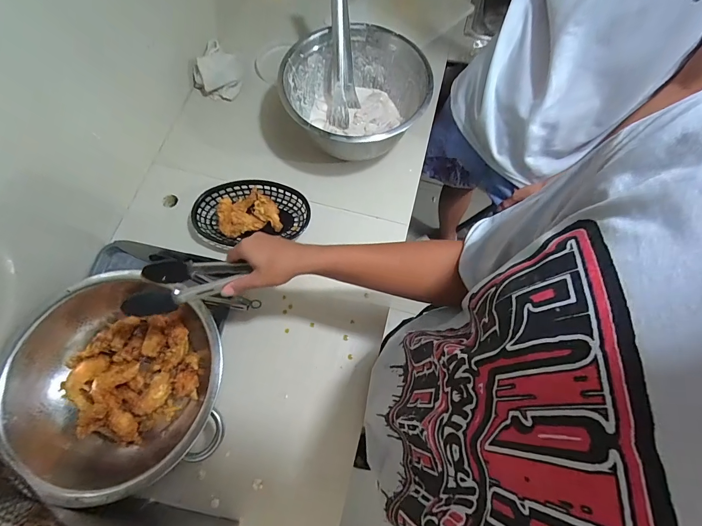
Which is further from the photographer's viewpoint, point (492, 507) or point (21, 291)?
point (21, 291)

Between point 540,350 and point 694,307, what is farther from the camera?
point 540,350

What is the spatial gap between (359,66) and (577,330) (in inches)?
29.77

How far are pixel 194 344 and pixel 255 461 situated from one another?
23.1 centimetres

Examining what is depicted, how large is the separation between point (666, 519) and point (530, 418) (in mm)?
73

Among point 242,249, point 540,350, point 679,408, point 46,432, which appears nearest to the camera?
point 679,408

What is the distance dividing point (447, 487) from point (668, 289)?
21.8 cm

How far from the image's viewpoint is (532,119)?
66.9 cm

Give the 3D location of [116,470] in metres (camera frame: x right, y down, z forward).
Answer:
(-0.369, 0.328, 0.561)

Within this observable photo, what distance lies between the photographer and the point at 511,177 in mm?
799

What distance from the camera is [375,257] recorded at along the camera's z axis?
0.464 m

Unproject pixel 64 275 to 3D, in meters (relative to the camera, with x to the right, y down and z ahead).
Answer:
(-0.588, 0.025, 0.732)

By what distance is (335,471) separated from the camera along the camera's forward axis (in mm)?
618

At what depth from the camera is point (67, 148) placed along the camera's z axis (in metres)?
0.621

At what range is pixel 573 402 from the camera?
17.9 centimetres

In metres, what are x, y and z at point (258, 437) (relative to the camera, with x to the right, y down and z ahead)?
(-0.161, 0.305, 0.617)

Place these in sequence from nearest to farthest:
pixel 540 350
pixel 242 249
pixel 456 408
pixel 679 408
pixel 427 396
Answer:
pixel 679 408 → pixel 540 350 → pixel 456 408 → pixel 427 396 → pixel 242 249

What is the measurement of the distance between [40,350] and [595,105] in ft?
3.444

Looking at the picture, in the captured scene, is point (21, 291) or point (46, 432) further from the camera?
point (21, 291)

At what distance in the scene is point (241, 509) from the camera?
0.577 meters

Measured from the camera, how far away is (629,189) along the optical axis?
21.5 centimetres

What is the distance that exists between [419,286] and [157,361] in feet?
1.543

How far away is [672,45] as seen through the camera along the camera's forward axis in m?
0.494
